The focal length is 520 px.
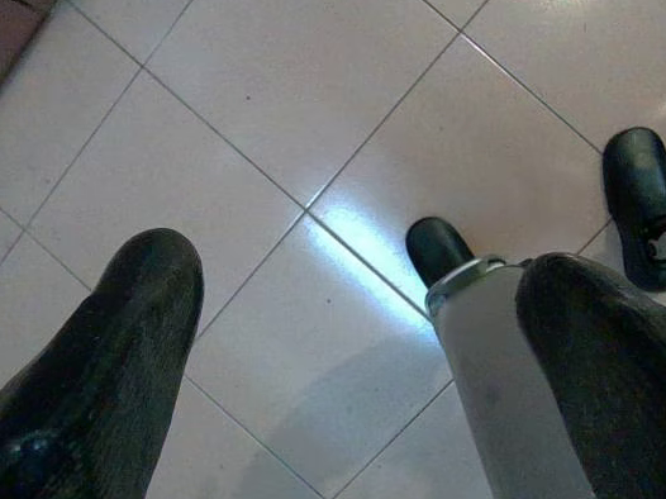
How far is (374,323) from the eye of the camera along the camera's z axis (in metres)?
0.68

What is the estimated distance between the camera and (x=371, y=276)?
0.67 metres

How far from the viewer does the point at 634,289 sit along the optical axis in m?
0.08

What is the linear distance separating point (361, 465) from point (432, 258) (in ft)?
1.02

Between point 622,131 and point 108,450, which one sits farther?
point 622,131

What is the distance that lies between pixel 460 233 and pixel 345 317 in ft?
0.61

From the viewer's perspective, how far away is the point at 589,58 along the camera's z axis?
0.60 meters

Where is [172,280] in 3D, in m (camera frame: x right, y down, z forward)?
(-0.027, 0.005, 0.085)

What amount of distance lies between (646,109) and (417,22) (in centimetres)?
29.2

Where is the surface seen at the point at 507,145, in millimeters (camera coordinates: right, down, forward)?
(215, -129, 627)

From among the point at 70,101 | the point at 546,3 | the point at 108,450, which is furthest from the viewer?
the point at 70,101

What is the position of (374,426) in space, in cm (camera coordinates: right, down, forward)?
(5.7, 24.4, 70.2)

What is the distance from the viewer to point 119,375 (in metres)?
0.06

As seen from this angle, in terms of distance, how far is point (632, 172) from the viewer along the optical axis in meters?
0.61

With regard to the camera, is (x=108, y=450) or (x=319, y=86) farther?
(x=319, y=86)

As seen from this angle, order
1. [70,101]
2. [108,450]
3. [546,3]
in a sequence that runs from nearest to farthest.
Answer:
[108,450] < [546,3] < [70,101]

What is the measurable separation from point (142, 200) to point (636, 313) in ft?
2.31

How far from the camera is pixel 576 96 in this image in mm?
610

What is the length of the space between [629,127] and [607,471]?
0.65 metres

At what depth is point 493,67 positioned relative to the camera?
2.018 feet

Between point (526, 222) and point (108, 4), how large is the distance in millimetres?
612

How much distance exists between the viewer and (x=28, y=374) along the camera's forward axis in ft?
0.20

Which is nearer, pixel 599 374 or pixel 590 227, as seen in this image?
pixel 599 374
